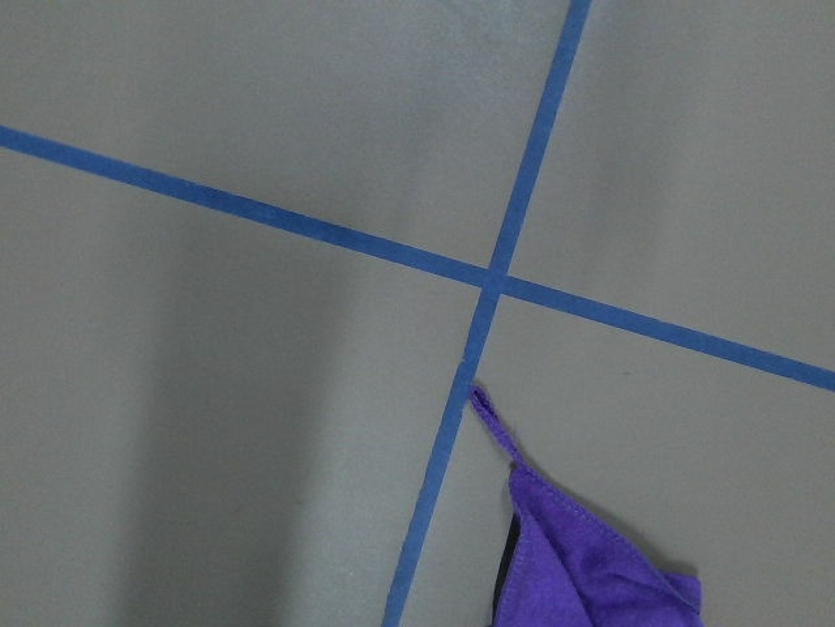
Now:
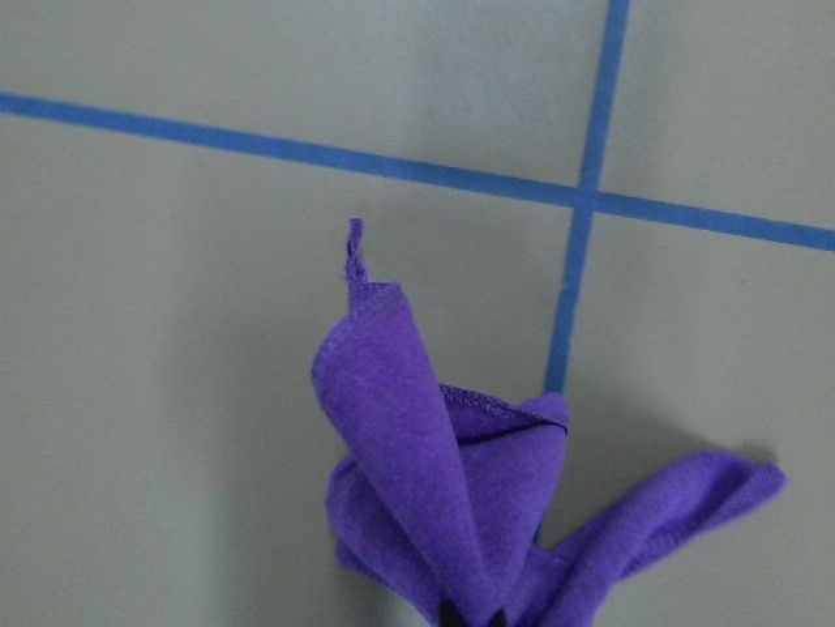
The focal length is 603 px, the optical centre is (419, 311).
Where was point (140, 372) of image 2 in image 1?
out of view
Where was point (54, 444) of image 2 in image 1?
out of view
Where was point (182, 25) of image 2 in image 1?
out of view
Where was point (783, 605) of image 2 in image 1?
out of view
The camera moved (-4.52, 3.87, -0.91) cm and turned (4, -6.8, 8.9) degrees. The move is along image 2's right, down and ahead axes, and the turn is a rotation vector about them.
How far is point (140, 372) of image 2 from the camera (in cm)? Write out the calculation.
Same point in image 1: out of view, so can't triangulate
Estimated depth ≈ 33.0 cm
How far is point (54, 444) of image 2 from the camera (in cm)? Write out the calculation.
Same point in image 1: out of view, so can't triangulate
Estimated depth ≈ 33.6 cm
